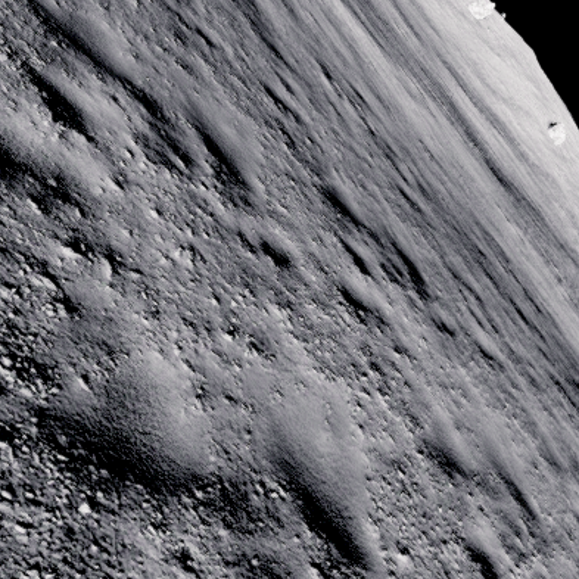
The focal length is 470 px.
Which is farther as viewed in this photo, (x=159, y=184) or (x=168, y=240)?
(x=159, y=184)

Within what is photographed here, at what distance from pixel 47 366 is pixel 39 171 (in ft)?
5.12

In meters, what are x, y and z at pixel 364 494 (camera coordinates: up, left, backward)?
(-1.78, -0.65, -3.86)

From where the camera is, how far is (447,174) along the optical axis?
56.2 ft

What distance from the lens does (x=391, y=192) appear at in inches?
407

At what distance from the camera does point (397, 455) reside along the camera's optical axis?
4587mm

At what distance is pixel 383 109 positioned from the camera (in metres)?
15.1

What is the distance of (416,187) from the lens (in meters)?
12.3

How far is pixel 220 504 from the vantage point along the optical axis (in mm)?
2790

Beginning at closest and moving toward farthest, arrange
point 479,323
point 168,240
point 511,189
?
point 168,240, point 479,323, point 511,189

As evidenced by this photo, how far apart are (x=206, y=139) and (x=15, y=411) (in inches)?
161

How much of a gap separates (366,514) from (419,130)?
1655 centimetres

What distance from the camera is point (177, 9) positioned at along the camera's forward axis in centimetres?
735

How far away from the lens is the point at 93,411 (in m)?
2.57

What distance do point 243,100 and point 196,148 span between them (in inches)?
85.9

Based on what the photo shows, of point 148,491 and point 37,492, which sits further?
point 148,491

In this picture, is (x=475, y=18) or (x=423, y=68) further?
(x=475, y=18)

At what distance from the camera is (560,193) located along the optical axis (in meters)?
65.7

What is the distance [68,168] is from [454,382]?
5651 mm

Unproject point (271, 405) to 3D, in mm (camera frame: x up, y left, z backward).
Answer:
(-956, 144, -3708)

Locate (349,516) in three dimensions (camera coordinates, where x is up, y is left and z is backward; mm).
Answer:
(-1833, -487, -3569)

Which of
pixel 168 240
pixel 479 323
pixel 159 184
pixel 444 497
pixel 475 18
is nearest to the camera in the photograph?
pixel 168 240

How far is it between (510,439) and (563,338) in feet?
34.9
